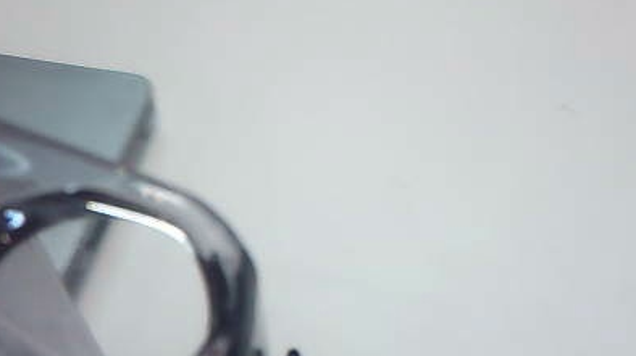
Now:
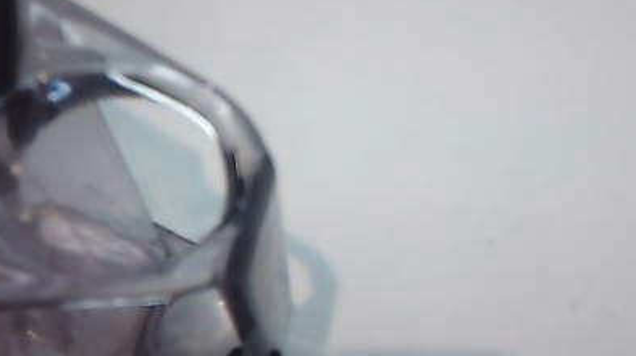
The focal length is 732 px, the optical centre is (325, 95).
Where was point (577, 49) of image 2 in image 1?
out of view
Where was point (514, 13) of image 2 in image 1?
[631, 308]
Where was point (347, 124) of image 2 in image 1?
out of view
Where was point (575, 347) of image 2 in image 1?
out of view
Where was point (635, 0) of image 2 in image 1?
out of view
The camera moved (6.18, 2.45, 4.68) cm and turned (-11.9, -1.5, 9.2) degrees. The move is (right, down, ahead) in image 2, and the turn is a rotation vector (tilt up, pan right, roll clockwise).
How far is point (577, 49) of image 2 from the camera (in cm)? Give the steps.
Match in image 1: out of view, so can't triangulate
Depth by eye: about 19.7 cm
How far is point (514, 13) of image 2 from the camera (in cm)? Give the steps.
Match in image 1: (631, 308)
Lens distortion: small
Corrected for the turn = (631, 308) rotated by (11.9, 1.5, -9.2) degrees = (662, 101)
Parallax in x = 662 - 514 = 148 px
Pixels from centre = 662 - 325 = 337 px
Depth = (focal length * move right - pixels from centre * move ahead) / parallax = (732 * 6.18 - 337 * 4.68) / 148 = (4523.76 - 1577.16) / 148 = 2946.6 / 148 = 19.9 cm
